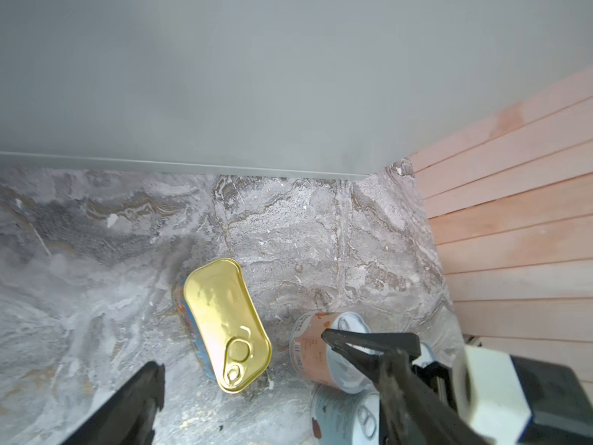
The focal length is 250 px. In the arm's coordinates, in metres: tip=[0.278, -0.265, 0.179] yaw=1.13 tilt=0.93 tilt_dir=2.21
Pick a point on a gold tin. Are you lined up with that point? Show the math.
Gold tin: at (225, 323)
Going straight down, the gripper lands at: (167, 342)
Offset right in the image ≈ 0.034 m
Offset up in the image ≈ 0.015 m
Image right, in the arm's axes = (cos(yaw), sin(yaw)) = (cos(1.13), sin(1.13)) = (0.427, 0.904)
Image up, in the arm's axes = (-sin(yaw), cos(yaw)) = (-0.904, 0.427)
Move = offset right × image right + offset up × image up = 0.034 × (0.427, 0.904) + 0.015 × (-0.904, 0.427) = (0.001, 0.037) m
Goal = tip + move = (0.278, -0.265) + (0.001, 0.037) = (0.279, -0.228) m
Distance to move = √(0.001² + 0.037²) = 0.037 m
Lined up (within 0.02 m)? 0.037 ≥ 0.02, so no
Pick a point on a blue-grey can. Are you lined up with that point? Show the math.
Blue-grey can: at (335, 416)
Going straight down, the gripper lands at: (167, 342)
Offset right in the image ≈ 0.172 m
Offset up in the image ≈ -0.075 m
Image right, in the arm's axes = (cos(yaw), sin(yaw)) = (cos(1.13), sin(1.13)) = (0.427, 0.904)
Image up, in the arm's axes = (-sin(yaw), cos(yaw)) = (-0.904, 0.427)
Move = offset right × image right + offset up × image up = 0.172 × (0.427, 0.904) + (-0.075) × (-0.904, 0.427) = (0.141, 0.123) m
Goal = tip + move = (0.278, -0.265) + (0.141, 0.123) = (0.419, -0.142) m
Distance to move = √(0.141² + 0.123²) = 0.187 m
Lined up (within 0.02 m)? 0.187 ≥ 0.02, so no
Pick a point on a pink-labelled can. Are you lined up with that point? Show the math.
Pink-labelled can: at (308, 355)
Going straight down, the gripper lands at: (167, 342)
Offset right in the image ≈ 0.139 m
Offset up in the image ≈ -0.016 m
Image right, in the arm's axes = (cos(yaw), sin(yaw)) = (cos(1.13), sin(1.13)) = (0.427, 0.904)
Image up, in the arm's axes = (-sin(yaw), cos(yaw)) = (-0.904, 0.427)
Move = offset right × image right + offset up × image up = 0.139 × (0.427, 0.904) + (-0.016) × (-0.904, 0.427) = (0.074, 0.119) m
Goal = tip + move = (0.278, -0.265) + (0.074, 0.119) = (0.352, -0.146) m
Distance to move = √(0.074² + 0.119²) = 0.140 m
Lined up (within 0.02 m)? 0.140 ≥ 0.02, so no
